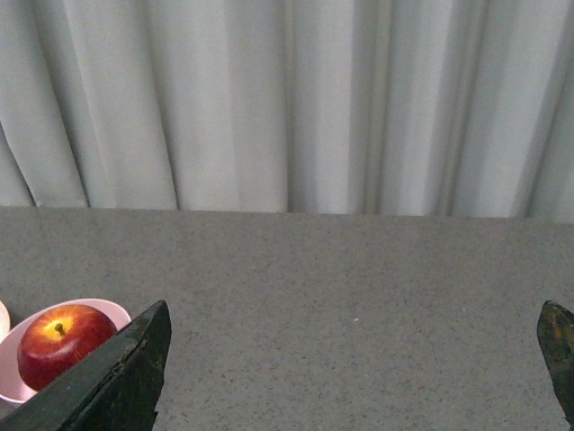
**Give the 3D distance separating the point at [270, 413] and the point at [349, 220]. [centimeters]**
about 35.4 cm

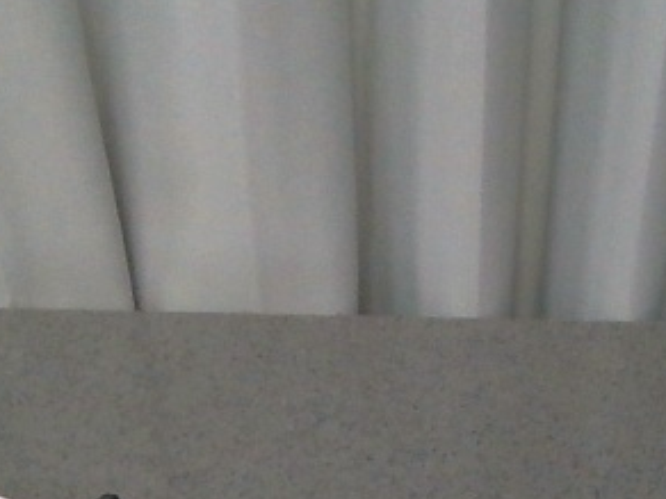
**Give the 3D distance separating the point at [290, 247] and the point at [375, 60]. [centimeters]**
about 15.1 cm

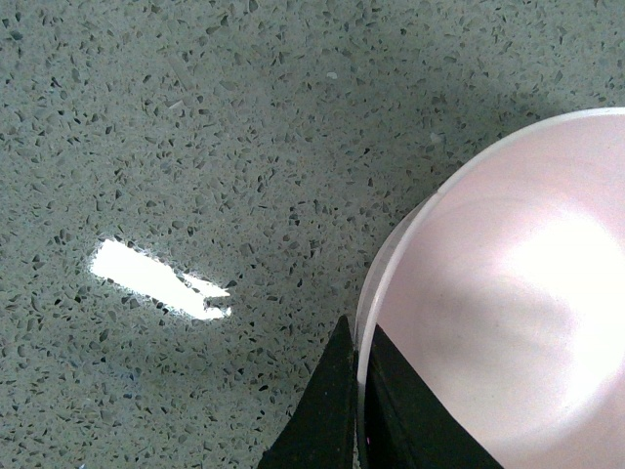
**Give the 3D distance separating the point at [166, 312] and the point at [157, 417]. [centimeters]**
about 3.4 cm

